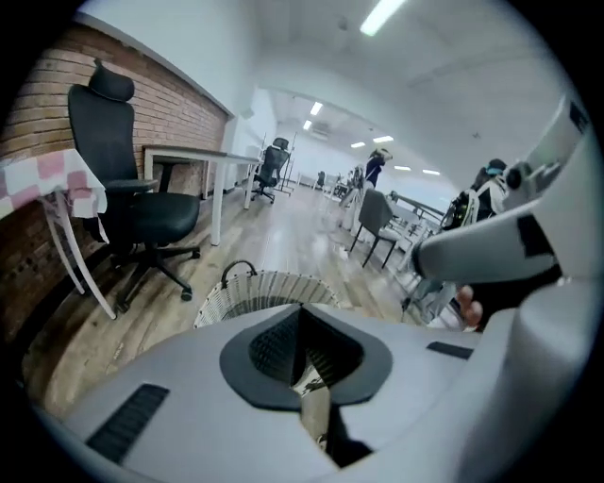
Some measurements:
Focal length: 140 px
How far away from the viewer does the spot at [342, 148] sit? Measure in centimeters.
roughly 445.3 centimeters
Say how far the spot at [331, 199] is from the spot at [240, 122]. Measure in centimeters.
roughly 215.6 centimeters
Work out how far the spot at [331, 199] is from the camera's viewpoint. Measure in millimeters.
roughly 2613 millimeters
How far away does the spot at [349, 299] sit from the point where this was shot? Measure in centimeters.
roughly 100.5 centimeters
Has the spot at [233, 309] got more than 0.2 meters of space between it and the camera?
yes
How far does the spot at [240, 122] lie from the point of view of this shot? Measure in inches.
roughly 76.1 inches
